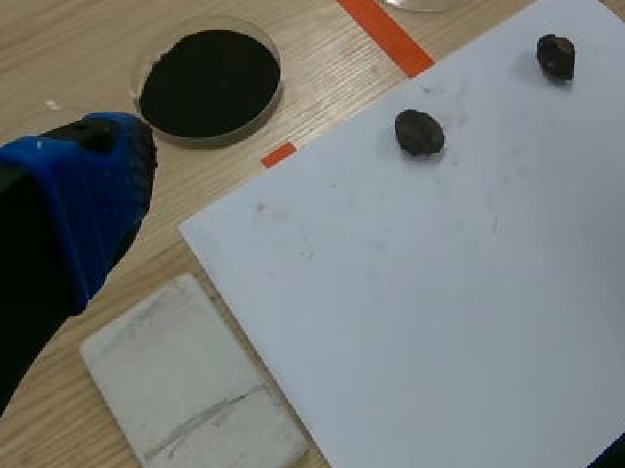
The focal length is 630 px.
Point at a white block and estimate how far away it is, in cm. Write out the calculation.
Position in the image: (194, 416)
Edges: (130, 444), (253, 363)
Size in the image = sqrt((253 - 130)^2 + (444 - 363)^2) = 147 px
Physical size: about 6.1 cm
Depth = focal length * physical size / size in the image = 630 * 6.1 / 147 = 26.1 cm
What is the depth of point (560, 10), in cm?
40.5
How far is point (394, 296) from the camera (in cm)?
31.3
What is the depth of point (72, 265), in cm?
9.1
